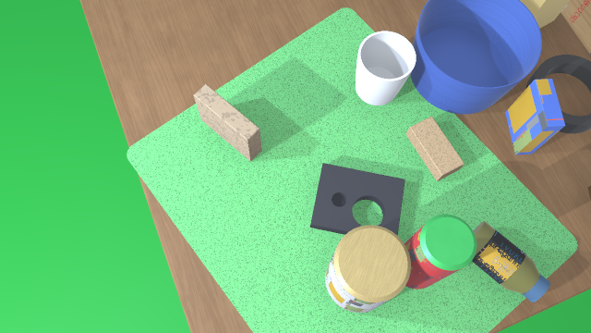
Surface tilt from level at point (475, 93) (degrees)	85
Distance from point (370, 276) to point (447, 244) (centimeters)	7.6
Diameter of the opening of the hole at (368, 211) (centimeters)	3.9
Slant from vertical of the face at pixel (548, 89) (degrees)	90
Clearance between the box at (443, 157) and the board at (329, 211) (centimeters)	3.9
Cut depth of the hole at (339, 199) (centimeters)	1.1
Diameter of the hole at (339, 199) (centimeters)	1.8
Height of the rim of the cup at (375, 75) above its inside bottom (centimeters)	6.7
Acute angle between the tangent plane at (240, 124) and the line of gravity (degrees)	90
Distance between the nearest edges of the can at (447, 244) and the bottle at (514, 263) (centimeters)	2.3
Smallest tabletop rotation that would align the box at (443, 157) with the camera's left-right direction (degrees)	62
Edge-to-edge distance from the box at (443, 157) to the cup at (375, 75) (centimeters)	4.5
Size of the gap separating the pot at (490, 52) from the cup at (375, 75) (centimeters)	0.6
